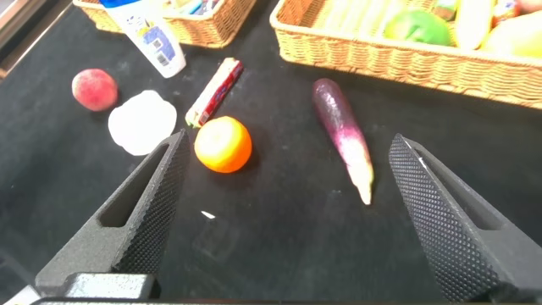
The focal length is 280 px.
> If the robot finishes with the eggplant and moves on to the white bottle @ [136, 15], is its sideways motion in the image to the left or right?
left
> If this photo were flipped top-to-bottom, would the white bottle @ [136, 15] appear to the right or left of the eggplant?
left
